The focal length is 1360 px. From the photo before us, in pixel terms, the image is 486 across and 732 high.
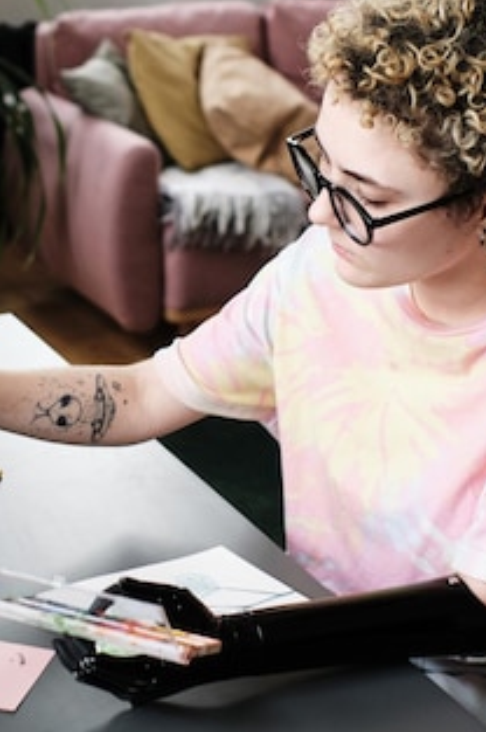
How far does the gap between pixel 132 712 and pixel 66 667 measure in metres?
0.07

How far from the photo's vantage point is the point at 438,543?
1232 mm

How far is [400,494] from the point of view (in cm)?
125

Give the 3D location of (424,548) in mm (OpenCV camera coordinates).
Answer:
(164, 166, 1242)

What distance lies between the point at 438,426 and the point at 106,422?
1.10 feet

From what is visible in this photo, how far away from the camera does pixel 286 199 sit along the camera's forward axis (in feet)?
11.6

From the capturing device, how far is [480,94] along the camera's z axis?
1114 mm

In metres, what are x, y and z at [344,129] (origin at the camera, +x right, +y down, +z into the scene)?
(0.09, -0.20, 1.16)

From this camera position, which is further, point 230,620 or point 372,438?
point 372,438

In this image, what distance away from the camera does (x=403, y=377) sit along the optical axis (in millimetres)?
1258

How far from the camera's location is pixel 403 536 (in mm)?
1251

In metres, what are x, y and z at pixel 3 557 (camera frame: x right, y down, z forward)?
(-0.21, 0.17, 1.18)

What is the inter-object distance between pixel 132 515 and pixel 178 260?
88.1 inches

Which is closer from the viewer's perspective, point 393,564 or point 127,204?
point 393,564

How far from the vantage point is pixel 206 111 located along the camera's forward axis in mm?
3720

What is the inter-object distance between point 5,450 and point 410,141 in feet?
1.74

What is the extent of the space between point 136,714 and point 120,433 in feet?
1.41

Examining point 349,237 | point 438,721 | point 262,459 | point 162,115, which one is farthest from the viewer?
point 162,115

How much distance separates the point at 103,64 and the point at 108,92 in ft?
0.43

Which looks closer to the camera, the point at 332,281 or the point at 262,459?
the point at 332,281

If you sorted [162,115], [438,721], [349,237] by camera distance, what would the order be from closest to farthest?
[438,721] → [349,237] → [162,115]

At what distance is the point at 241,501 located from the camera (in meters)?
2.82

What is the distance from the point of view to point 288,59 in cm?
414
